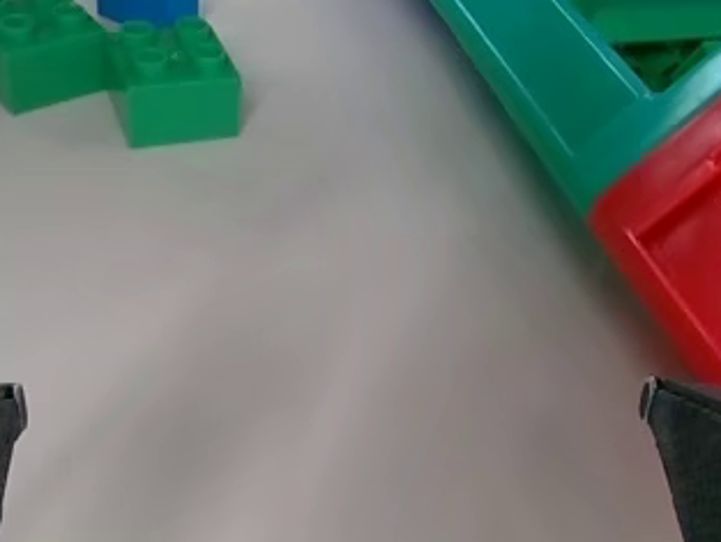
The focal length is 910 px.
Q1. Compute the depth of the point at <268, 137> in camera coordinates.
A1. 0.260 meters.

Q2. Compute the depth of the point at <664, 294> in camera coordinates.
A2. 0.187 meters.

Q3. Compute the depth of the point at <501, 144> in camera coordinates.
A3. 0.270 meters.

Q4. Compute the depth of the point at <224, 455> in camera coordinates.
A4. 0.174 meters.

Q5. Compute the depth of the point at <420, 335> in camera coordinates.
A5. 0.206 meters.

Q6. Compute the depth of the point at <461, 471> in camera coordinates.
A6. 0.179 meters.

